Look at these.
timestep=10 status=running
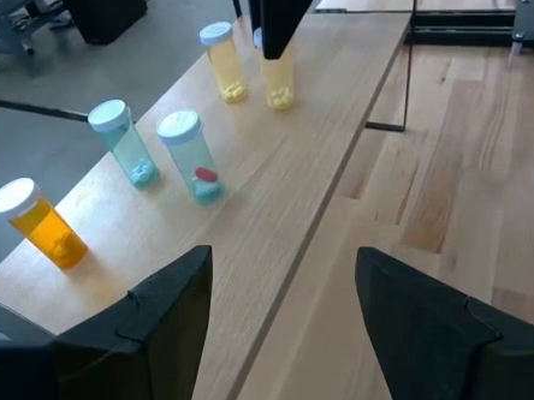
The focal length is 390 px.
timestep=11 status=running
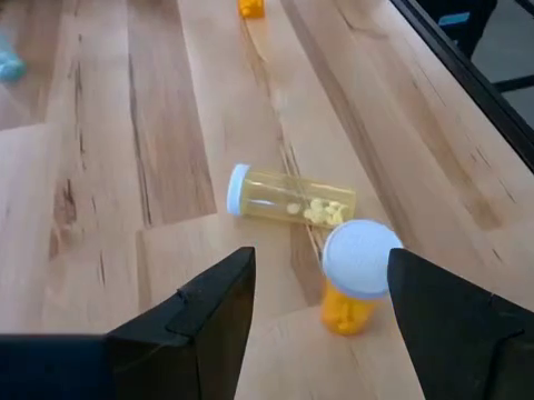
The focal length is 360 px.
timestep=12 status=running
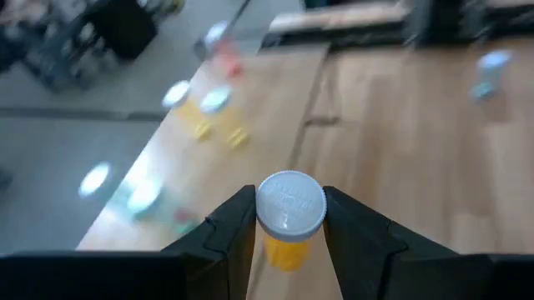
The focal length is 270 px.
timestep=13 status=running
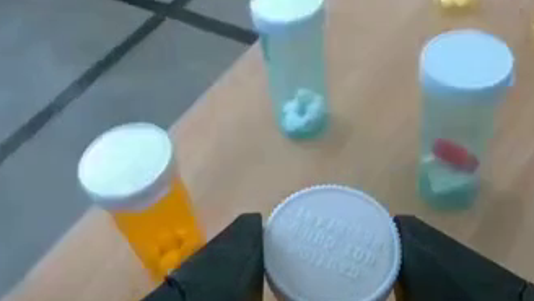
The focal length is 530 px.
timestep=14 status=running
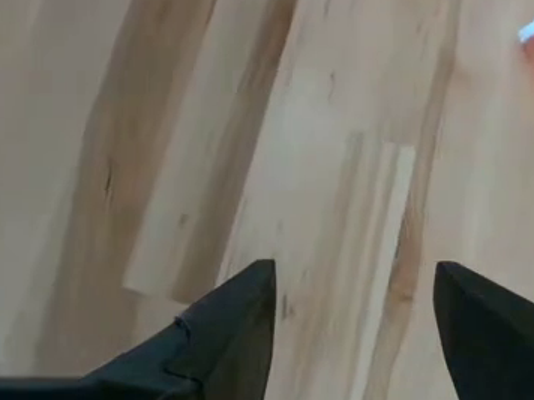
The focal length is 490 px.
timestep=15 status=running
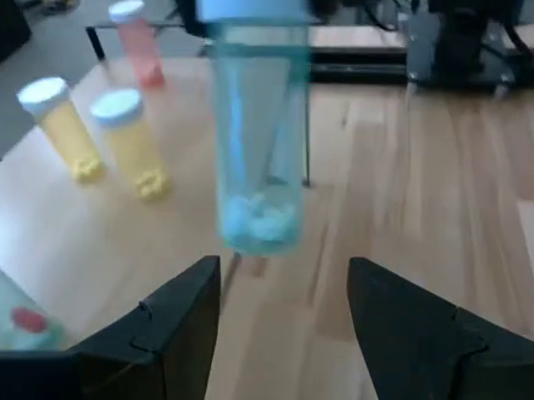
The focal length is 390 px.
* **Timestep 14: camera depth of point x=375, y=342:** 0.260 m
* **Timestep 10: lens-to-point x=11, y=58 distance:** 3.221 m
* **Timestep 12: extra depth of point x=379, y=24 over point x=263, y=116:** 0.254 m
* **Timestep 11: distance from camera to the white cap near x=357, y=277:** 0.110 m
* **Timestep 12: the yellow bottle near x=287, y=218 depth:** 0.089 m
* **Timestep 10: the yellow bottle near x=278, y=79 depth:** 0.301 m
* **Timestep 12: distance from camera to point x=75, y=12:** 3.055 m
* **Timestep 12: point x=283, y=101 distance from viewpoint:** 0.315 m
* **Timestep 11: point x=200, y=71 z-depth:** 0.272 m
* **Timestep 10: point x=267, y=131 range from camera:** 0.307 m
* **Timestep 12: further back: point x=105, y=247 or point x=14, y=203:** Point x=14, y=203
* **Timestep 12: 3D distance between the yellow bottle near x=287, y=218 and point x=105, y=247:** 0.250 m
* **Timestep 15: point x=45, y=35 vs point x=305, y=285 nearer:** Point x=305, y=285
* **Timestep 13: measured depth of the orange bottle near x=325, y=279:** 0.090 m
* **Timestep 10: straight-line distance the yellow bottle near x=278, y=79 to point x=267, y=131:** 0.040 m
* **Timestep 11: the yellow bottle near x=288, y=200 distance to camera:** 0.196 m
